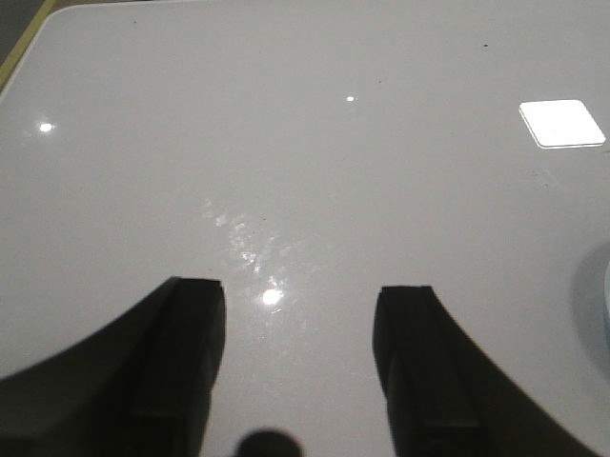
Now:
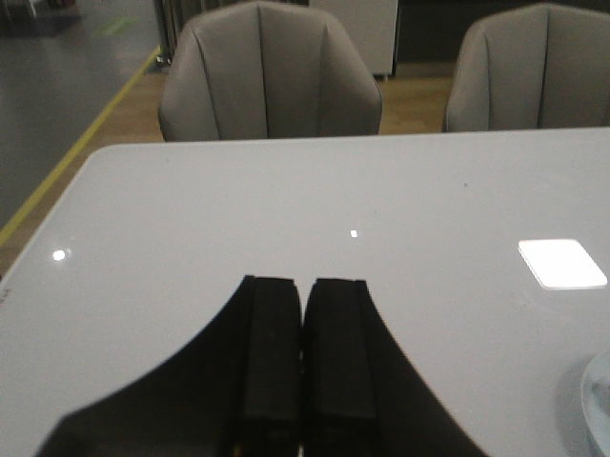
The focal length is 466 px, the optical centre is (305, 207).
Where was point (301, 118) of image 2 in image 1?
out of view
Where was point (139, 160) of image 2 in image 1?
[102, 22]
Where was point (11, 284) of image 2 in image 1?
out of view
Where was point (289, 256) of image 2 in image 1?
[282, 135]
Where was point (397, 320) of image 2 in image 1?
[404, 203]
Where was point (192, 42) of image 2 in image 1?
out of view
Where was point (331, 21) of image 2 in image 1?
out of view
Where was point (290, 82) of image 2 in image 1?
out of view
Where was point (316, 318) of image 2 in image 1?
on the gripper
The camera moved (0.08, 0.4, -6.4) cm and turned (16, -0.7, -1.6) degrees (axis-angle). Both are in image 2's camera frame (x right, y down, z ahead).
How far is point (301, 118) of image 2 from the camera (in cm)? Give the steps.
Same point in image 1: out of view, so can't triangulate
Depth ≈ 109.9 cm
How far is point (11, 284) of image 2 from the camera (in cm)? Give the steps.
Same point in image 1: out of view, so can't triangulate
Depth ≈ 55.6 cm
